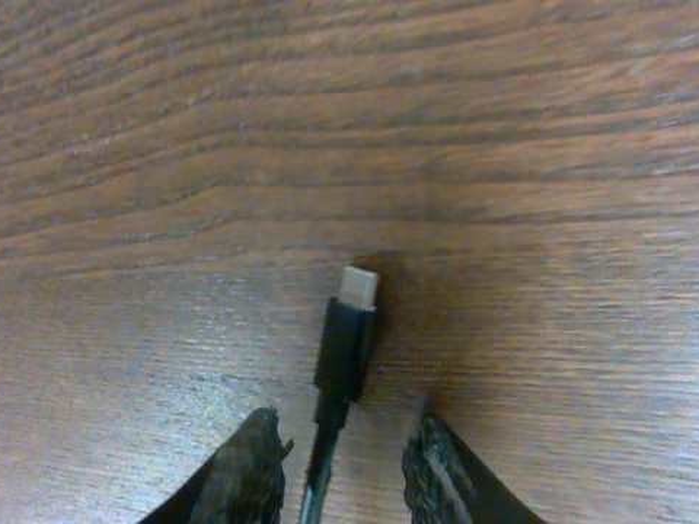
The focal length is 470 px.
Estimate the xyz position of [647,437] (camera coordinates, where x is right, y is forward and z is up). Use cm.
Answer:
(5.4, 8.5, -3.2)

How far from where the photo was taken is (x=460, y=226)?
3.48 inches

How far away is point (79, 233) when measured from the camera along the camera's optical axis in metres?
0.126

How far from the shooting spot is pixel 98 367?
0.135 m

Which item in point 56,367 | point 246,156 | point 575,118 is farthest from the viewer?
point 56,367

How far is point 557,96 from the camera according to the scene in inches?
3.06

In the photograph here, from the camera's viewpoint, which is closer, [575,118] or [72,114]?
[575,118]

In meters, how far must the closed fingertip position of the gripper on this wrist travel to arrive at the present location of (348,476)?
0.022

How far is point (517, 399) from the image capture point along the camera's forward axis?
0.092m

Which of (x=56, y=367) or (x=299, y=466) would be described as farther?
(x=56, y=367)

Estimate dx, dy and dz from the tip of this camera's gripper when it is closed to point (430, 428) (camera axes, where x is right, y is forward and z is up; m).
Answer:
(0.014, -0.012, 0.005)

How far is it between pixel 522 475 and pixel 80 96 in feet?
0.435

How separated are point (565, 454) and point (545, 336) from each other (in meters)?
0.024

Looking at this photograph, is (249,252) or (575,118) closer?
(575,118)

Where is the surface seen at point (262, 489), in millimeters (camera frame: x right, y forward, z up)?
(-16, 85, -41)

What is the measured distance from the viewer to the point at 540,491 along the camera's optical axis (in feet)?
0.309

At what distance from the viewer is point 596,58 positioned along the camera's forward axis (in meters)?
0.075

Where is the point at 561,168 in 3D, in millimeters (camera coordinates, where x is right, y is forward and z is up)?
(36, 80, 16)

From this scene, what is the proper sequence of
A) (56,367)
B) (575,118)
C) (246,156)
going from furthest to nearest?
(56,367) > (246,156) > (575,118)

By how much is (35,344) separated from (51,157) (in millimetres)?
59

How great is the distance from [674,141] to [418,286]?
0.049 meters

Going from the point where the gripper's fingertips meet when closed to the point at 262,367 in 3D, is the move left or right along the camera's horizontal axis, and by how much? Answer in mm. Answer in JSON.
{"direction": "left", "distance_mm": 20}

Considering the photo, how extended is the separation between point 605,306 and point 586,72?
40 mm

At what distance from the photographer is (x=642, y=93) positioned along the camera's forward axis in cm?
7.3

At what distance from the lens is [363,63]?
0.088m

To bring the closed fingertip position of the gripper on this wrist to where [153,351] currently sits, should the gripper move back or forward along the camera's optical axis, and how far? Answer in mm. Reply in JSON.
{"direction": "forward", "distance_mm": 30}
